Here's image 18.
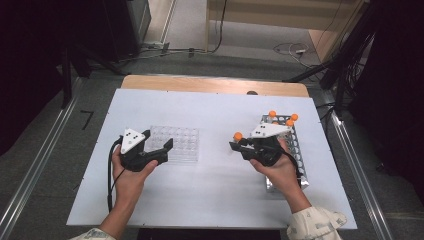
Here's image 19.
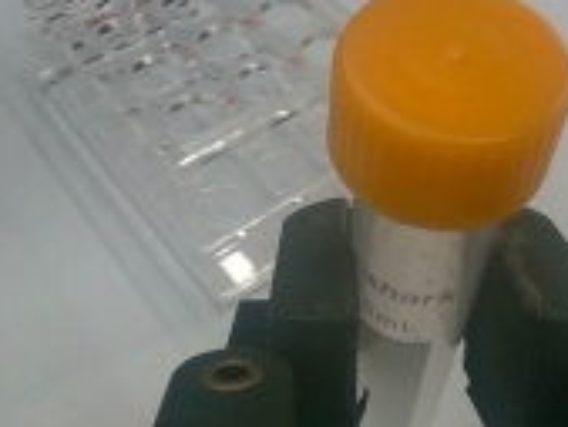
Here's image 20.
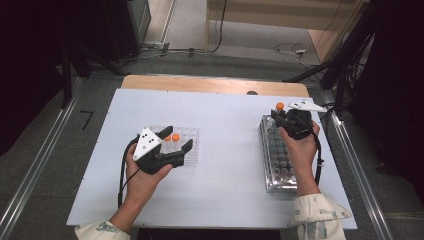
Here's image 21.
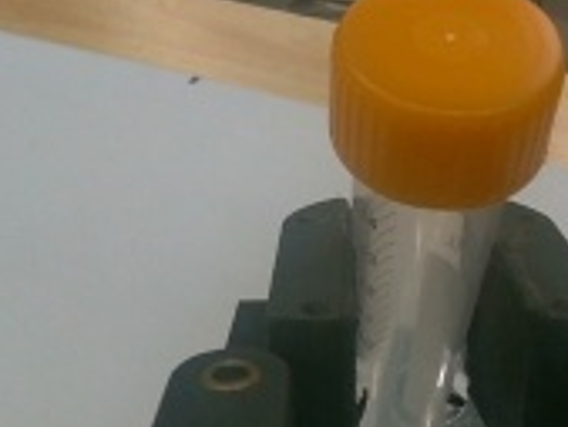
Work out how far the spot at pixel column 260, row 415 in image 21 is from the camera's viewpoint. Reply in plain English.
Depth: 6.4 cm.

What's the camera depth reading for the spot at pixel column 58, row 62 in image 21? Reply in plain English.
Roughly 39.1 cm from the viewpoint.

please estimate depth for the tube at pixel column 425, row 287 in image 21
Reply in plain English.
I'd estimate 7.4 cm.

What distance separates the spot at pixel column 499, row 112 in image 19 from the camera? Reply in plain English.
Roughly 6.5 cm from the viewpoint.

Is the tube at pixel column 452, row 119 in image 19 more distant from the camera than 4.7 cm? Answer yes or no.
yes

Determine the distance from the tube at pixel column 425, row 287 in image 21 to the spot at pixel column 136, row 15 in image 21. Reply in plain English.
About 41.7 cm apart.

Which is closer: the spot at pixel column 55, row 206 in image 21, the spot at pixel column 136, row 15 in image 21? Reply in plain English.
The nearer one is the spot at pixel column 55, row 206 in image 21.

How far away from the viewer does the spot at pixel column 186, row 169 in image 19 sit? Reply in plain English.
About 20.2 cm from the camera.

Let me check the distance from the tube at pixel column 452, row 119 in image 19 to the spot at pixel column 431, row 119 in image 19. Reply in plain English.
Looks like 0.2 cm.

